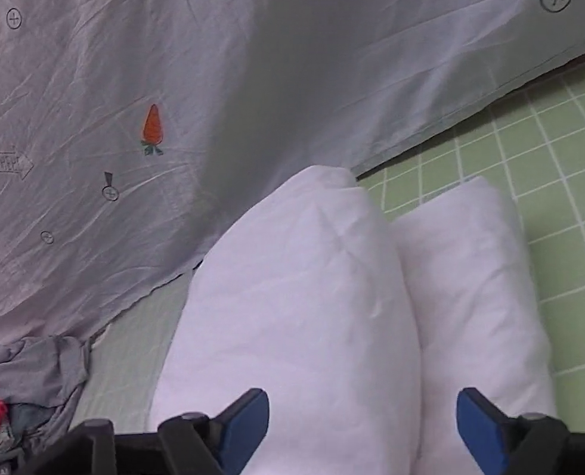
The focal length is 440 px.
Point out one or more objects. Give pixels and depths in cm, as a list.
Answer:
- crumpled grey garment [40, 373]: 68.2 cm
- white garment [350, 326]: 16.6 cm

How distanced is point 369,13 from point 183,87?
0.212m

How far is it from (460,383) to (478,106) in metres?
0.269

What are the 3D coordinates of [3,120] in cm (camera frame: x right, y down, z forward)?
(-42.7, -17.8, 53.2)

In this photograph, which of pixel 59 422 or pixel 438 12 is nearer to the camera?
pixel 438 12

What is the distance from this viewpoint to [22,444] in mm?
571

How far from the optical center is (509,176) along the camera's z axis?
30.0 centimetres

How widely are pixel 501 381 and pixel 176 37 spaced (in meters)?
0.416

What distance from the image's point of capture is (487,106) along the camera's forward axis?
1.251 ft

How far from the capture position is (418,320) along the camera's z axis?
0.210 metres

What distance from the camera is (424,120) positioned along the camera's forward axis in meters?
0.381

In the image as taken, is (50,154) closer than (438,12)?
No

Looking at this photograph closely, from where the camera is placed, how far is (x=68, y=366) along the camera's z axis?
2.322 feet

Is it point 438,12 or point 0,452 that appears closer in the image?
point 438,12

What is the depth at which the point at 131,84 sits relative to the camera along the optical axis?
1.524 feet

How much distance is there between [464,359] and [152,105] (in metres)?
0.437

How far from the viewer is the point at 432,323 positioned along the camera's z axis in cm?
20.4

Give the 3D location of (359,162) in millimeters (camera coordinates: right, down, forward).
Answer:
(65, -76, 436)
